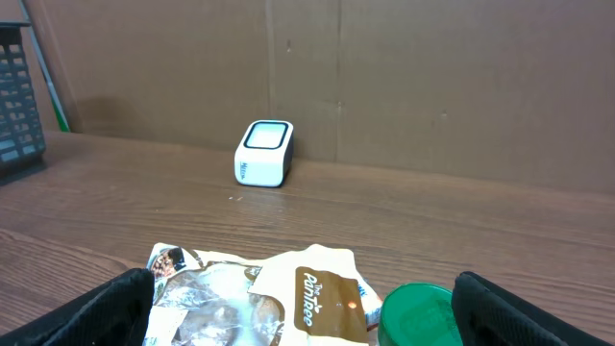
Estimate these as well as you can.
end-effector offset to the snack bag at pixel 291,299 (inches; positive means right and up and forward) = 0, -6, 5
